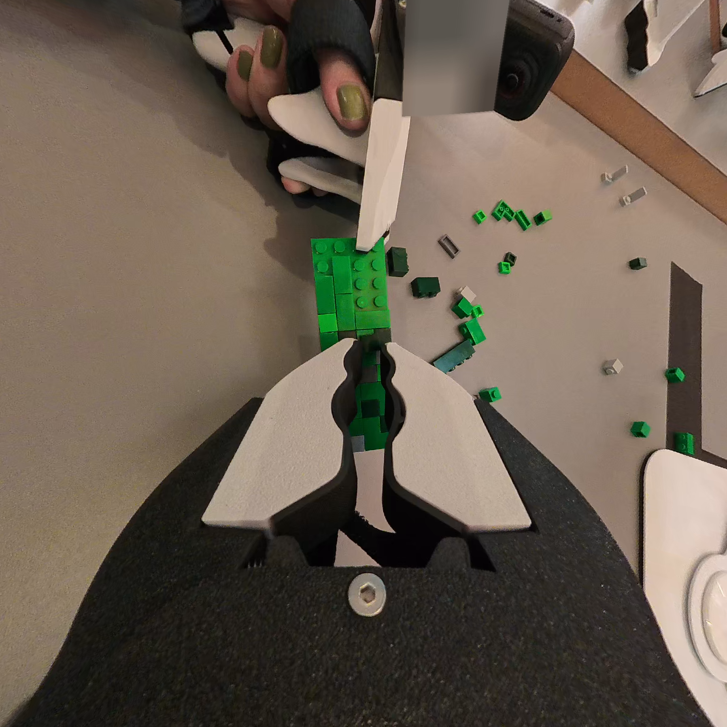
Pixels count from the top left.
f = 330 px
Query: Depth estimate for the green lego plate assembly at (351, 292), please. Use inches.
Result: 5.7 inches, roughly.
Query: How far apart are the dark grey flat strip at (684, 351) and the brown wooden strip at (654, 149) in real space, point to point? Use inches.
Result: Best guess: 7.9 inches.
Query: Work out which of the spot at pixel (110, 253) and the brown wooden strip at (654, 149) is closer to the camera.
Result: The spot at pixel (110, 253) is nearer.
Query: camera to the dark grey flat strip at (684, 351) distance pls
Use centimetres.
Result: Roughly 29.6 centimetres from the viewpoint.
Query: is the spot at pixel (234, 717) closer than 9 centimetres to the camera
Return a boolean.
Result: True
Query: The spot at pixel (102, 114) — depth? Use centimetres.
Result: The depth is 16.9 centimetres.
